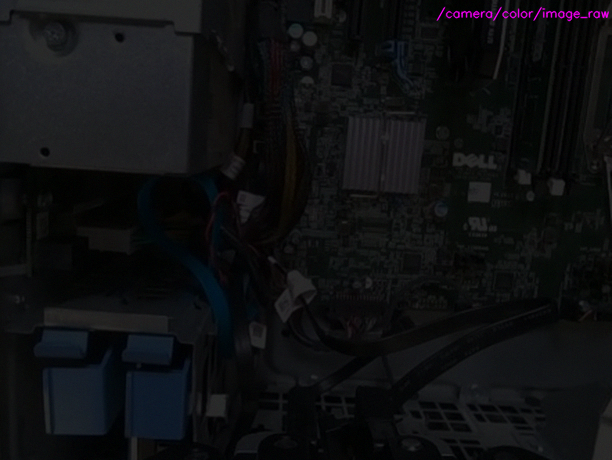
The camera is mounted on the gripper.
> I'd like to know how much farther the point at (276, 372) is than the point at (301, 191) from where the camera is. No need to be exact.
10 centimetres
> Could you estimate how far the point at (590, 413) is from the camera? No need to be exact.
27 centimetres
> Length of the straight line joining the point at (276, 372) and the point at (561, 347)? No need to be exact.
19 centimetres
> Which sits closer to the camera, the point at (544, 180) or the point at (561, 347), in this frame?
the point at (544, 180)
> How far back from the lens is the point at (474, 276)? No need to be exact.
33 centimetres
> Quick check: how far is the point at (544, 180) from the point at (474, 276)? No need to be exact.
7 centimetres
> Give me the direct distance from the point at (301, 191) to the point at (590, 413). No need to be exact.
18 centimetres
